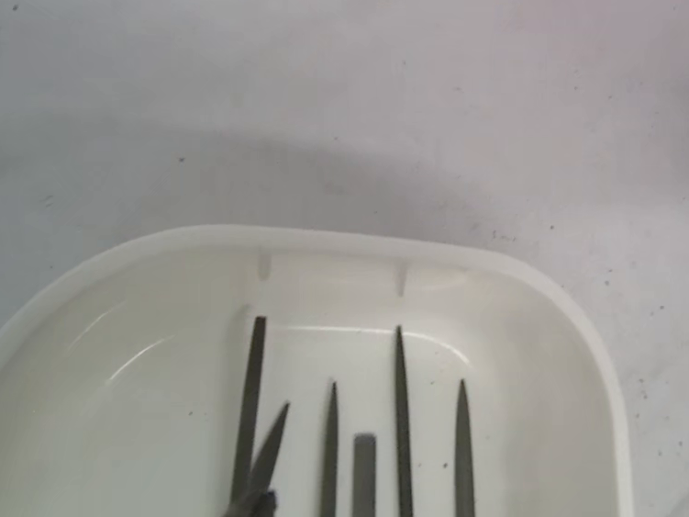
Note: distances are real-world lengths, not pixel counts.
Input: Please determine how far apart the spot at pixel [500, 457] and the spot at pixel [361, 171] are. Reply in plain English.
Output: Best guess: 11.5cm.
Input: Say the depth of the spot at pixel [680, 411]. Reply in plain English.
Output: Somewhere near 26.2cm.
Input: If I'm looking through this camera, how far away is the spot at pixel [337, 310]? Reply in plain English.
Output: Around 23.3cm.
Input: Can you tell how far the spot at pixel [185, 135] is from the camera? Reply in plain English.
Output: 23.0cm, roughly.
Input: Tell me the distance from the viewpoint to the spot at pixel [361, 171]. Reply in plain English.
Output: Around 24.4cm.
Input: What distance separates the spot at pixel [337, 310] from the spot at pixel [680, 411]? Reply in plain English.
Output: Just about 16.0cm.
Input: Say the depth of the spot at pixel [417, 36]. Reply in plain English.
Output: Around 25.8cm.
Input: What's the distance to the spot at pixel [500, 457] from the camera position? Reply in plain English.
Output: Roughly 24.0cm from the viewpoint.
